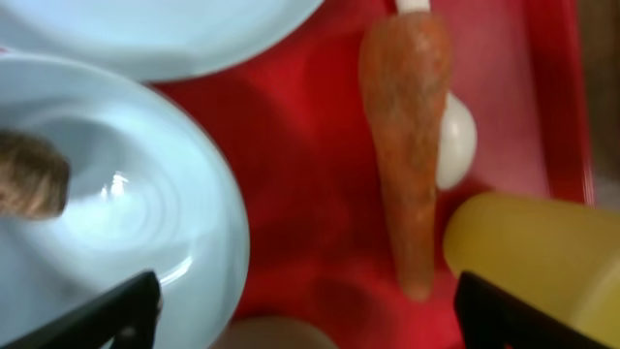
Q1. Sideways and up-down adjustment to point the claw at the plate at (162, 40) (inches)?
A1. Move the gripper 2.3 inches to the left and 2.6 inches up.

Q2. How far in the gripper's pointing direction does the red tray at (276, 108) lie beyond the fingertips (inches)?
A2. Estimated 3.0 inches.

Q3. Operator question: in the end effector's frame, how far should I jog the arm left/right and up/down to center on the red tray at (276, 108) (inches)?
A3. The in-plane displacement from the gripper axis to the red tray at (276, 108) amounts to 0.6 inches to the left and 1.4 inches up.

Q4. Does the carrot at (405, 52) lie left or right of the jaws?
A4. I'm going with right.

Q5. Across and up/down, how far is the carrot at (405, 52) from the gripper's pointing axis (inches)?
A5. Aligning the claw with the carrot at (405, 52) in the tool frame takes 1.4 inches to the right and 2.4 inches up.

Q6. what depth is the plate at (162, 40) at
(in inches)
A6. Roughly 5.0 inches from the viewpoint.

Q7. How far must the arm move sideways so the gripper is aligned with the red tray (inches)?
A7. About 0.6 inches to the left.

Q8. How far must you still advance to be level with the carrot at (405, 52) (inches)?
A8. About 2.1 inches.

